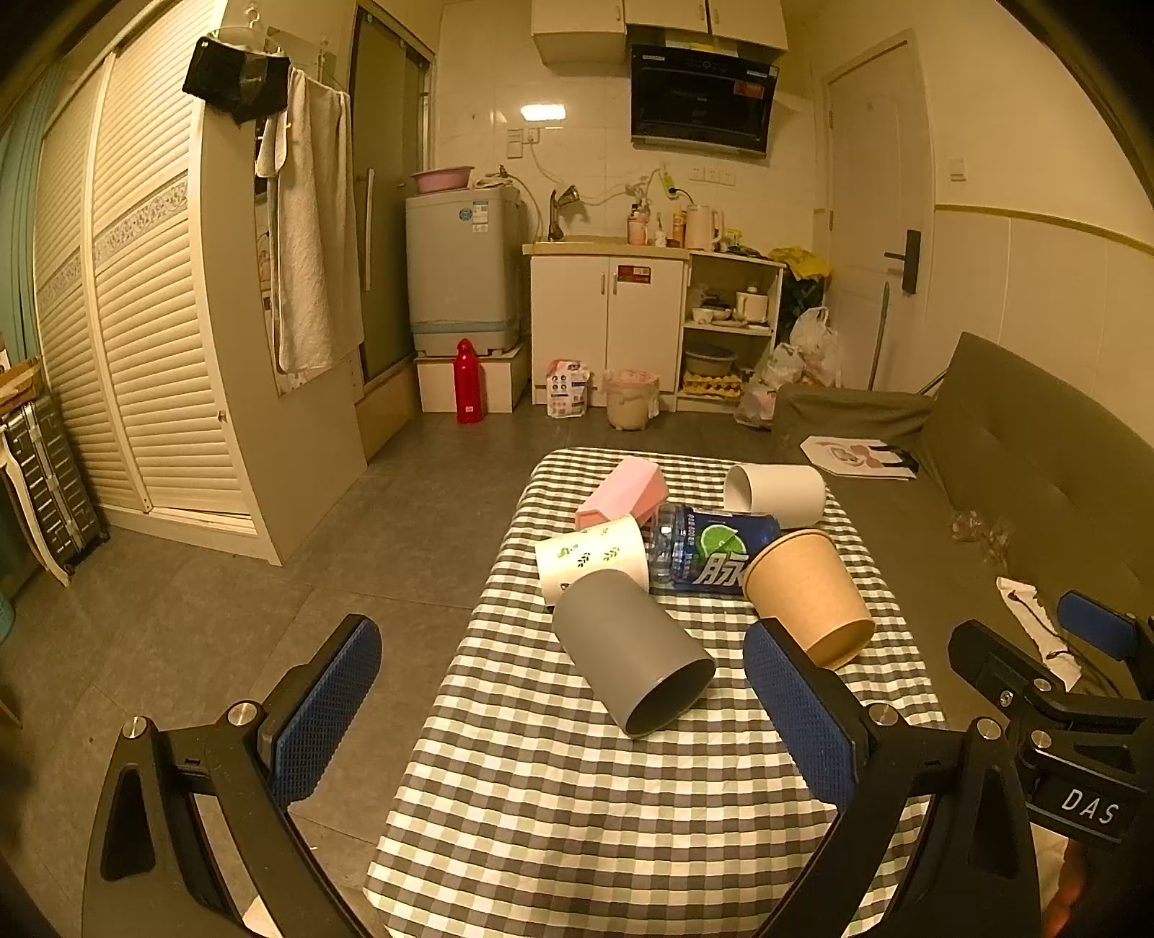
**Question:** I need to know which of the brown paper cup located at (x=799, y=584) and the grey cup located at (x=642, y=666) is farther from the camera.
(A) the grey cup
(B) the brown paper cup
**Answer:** (B) the brown paper cup

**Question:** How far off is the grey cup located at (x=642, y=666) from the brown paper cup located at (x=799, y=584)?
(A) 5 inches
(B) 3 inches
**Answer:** (A) 5 inches

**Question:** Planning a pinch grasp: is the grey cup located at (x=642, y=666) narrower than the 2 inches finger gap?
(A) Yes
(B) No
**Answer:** (B) No

